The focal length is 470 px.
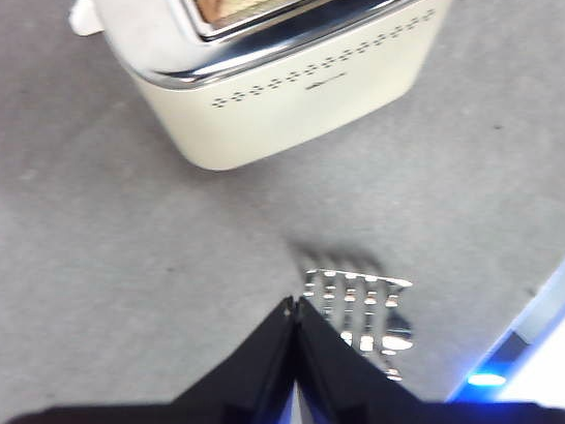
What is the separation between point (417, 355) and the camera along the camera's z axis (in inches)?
16.45

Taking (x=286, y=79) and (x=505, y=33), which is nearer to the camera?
(x=286, y=79)

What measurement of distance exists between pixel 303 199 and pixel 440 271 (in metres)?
0.146

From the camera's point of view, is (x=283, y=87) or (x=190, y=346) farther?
(x=190, y=346)

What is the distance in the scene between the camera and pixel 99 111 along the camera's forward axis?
48.5cm

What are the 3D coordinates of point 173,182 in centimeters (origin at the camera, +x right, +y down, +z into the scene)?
(-10.7, -2.9, 46.3)

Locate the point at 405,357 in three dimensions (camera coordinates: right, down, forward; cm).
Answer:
(11.0, 13.0, 41.8)

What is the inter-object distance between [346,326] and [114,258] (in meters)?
0.224

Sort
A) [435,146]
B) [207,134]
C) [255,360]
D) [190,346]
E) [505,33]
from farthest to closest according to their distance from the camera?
[505,33], [435,146], [190,346], [207,134], [255,360]

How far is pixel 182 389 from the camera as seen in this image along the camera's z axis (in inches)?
16.28

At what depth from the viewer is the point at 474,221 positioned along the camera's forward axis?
449 mm

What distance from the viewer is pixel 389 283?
43.4 centimetres

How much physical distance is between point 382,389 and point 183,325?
0.370m

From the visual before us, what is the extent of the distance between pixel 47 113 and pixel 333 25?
1.084ft

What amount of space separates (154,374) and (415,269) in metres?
0.255

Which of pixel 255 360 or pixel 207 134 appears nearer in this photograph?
pixel 255 360

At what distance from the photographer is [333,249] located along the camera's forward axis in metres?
0.444

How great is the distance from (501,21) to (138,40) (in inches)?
15.69

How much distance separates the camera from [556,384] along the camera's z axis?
16.29 inches

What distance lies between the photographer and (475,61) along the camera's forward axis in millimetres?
492

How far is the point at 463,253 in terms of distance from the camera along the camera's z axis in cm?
44.2

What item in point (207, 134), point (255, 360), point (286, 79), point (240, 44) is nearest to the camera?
point (255, 360)

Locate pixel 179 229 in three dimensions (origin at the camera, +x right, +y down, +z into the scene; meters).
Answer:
(-0.098, 0.016, 0.451)
